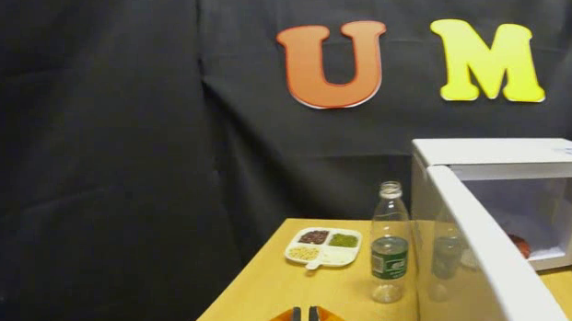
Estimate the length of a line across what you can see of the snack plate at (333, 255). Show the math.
Actual span: about 15.0 cm
Edge pixels: (286, 248), (359, 248)
Span in pixels = 359 - 286 = 73 px
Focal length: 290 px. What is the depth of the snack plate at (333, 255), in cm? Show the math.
Depth = focal length * actual span / span in pixels = 290 * 15.0 / 73 = 59.6 cm
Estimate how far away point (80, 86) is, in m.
0.480
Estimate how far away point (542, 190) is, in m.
0.457
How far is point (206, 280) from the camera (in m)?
0.802
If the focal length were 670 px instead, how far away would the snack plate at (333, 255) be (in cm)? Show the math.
Depth = focal length * actual span / span in pixels = 670 * 15.0 / 73 = 137.7 cm
